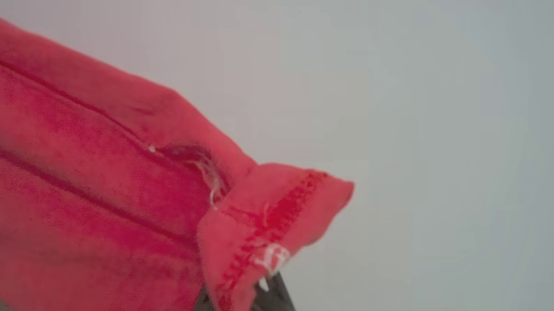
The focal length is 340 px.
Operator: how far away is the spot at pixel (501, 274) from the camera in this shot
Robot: roughly 29.2 centimetres
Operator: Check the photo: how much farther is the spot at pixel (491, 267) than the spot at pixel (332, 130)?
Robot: roughly 4.5 centimetres
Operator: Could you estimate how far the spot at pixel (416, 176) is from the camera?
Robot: roughly 25.6 centimetres
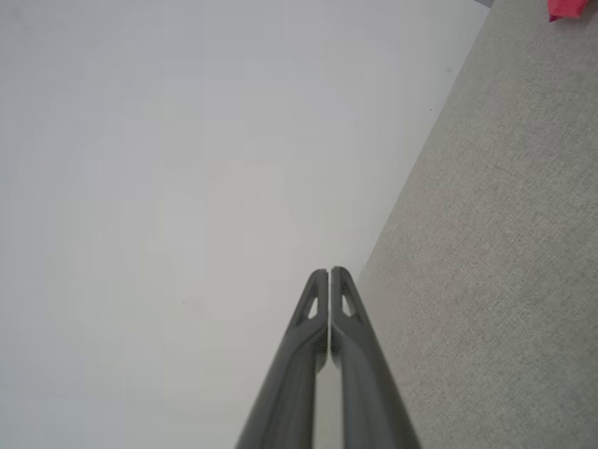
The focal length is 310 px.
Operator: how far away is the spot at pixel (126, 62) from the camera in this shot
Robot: roughly 44.9 centimetres
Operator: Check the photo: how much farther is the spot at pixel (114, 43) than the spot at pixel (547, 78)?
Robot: roughly 23.7 centimetres
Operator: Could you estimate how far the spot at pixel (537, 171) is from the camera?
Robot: roughly 18.7 centimetres
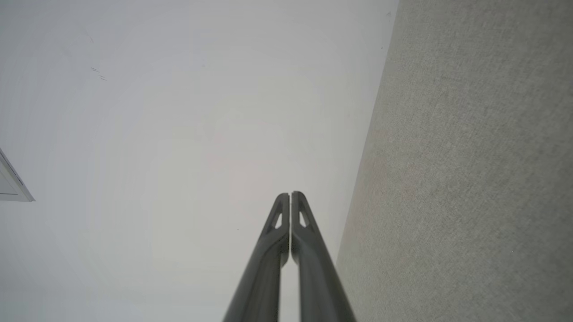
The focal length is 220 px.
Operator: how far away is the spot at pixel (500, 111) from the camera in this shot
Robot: roughly 14.3 centimetres
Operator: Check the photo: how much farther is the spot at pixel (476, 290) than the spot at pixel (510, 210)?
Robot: roughly 2.1 centimetres
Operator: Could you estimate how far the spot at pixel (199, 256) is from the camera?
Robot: roughly 64.5 centimetres
